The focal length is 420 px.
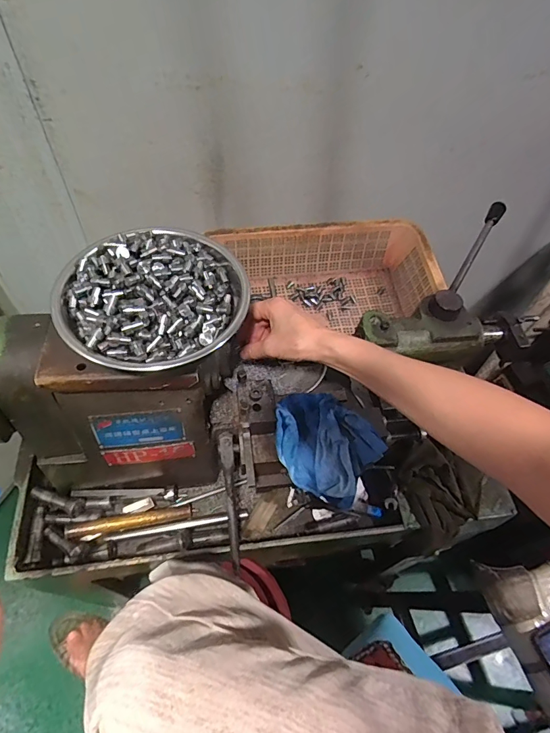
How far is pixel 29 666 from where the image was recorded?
3.418 feet

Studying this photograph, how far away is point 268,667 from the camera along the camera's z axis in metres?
0.34

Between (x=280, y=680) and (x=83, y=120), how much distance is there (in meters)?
0.77

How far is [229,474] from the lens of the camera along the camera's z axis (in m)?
0.52

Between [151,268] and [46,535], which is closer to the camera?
[151,268]

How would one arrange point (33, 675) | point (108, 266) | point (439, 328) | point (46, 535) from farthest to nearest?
1. point (33, 675)
2. point (46, 535)
3. point (439, 328)
4. point (108, 266)

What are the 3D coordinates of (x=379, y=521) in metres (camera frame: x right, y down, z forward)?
(0.153, 0.227, 0.612)

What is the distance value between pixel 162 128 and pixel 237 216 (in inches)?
8.29

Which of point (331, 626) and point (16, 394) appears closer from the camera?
point (16, 394)

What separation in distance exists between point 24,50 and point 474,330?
2.306 ft

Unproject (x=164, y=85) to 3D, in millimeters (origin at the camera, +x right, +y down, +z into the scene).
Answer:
(-169, -427, 637)

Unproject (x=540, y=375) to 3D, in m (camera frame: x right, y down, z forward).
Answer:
(0.568, 0.019, 0.896)

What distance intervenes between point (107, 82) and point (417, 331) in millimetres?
579

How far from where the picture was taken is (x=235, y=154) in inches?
29.39

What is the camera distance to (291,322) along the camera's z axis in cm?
43.5

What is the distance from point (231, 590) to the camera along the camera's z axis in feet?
1.45

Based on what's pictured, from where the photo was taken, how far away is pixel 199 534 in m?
0.58

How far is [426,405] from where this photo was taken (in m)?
0.36

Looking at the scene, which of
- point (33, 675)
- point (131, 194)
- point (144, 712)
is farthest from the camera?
point (33, 675)

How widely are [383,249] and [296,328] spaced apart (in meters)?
0.46

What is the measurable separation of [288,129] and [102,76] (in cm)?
30.1

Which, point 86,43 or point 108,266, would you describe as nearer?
point 108,266

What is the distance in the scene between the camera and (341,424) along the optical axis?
45.0 centimetres
